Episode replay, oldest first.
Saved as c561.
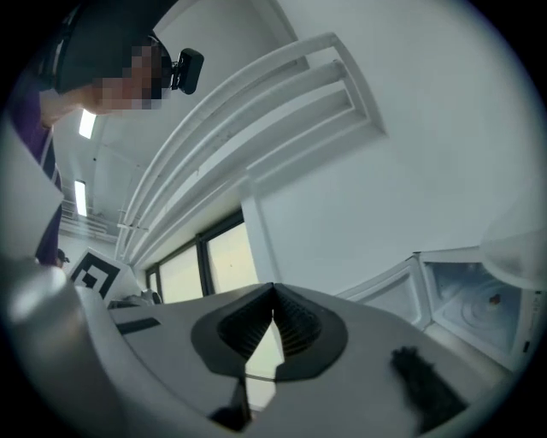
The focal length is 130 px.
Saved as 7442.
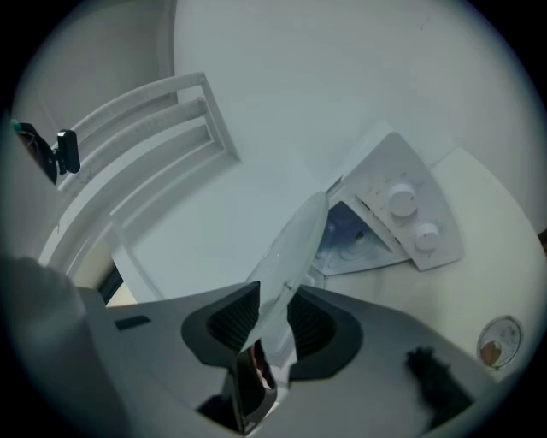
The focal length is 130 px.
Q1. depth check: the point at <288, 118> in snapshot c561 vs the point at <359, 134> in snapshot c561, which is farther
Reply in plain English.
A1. The point at <288, 118> in snapshot c561.

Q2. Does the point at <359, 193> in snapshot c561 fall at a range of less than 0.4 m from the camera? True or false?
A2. False.

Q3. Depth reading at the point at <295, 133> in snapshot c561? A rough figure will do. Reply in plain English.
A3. Somewhere near 0.85 m.

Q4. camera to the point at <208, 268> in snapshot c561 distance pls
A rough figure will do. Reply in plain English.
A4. Approximately 1.24 m.

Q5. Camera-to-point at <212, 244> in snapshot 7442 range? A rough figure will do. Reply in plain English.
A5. 0.61 m.

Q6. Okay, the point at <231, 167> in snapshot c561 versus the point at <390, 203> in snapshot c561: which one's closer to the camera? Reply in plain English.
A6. the point at <390, 203> in snapshot c561

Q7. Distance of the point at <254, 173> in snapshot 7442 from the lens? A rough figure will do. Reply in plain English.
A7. 0.86 m.

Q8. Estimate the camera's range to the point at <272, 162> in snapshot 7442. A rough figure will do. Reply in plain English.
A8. Maybe 0.72 m.

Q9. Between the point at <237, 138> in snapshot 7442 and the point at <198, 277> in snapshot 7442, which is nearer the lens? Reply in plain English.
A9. the point at <198, 277> in snapshot 7442

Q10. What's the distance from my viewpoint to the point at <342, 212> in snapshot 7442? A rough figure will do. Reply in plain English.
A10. Close to 0.53 m.

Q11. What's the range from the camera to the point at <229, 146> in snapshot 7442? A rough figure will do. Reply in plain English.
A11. I'd estimate 0.84 m.

